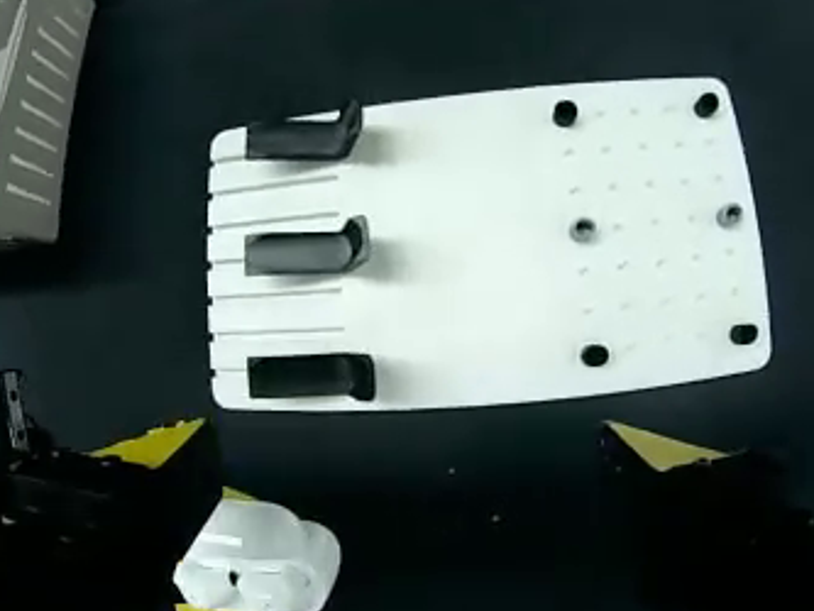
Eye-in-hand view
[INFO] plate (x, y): [473, 167]
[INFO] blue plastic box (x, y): no blue plastic box in this image
